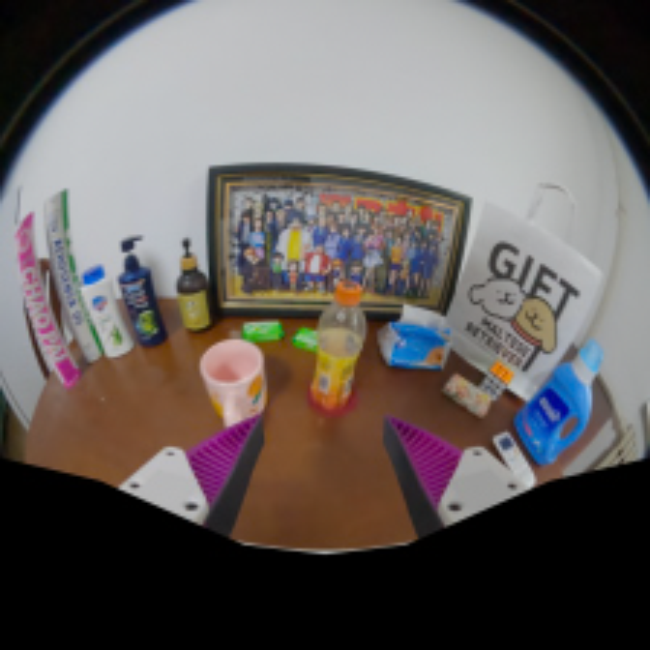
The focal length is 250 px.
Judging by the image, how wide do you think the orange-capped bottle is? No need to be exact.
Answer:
2 in
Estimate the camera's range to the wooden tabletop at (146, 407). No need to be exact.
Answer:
14 in
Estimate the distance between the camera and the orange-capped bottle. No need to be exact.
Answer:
13 in
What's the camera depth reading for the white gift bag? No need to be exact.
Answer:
15 in
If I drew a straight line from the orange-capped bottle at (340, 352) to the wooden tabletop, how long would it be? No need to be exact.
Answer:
14 in
